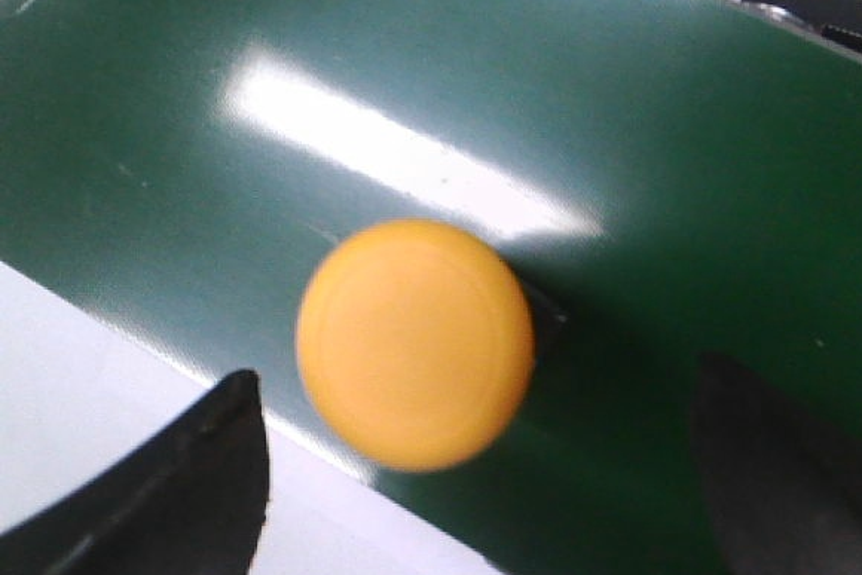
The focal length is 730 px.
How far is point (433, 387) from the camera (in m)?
0.123
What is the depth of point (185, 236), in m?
0.199
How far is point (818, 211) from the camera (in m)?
0.177
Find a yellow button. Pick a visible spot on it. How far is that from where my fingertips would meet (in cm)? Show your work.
Where the fingertips would meet: at (489, 420), depth ~ 11.7 cm
Yellow button: at (413, 321), depth ~ 12.4 cm
Ahead = object depth - fingertip depth = 12.4 - 11.7 = 0.7 cm
Right of the fingertips ~ -1.3 cm
Down from the fingertips ~ -1.5 cm
Total distance = sqrt(ahead**2 + right**2 + down**2) = sqrt(0.7**2 + (-1.3)**2 + (-1.5)**2) = 2.1 cm
